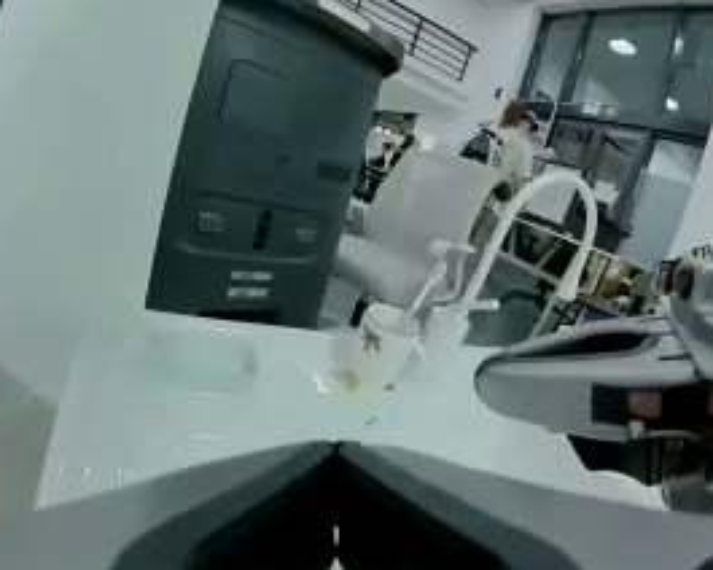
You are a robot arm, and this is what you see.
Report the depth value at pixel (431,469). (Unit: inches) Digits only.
3.8
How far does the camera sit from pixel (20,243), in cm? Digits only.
35.4
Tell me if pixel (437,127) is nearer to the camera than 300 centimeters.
Nope.
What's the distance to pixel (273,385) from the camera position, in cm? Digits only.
45.6
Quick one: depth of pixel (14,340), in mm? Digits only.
389
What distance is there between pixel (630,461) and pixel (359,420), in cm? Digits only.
32.9
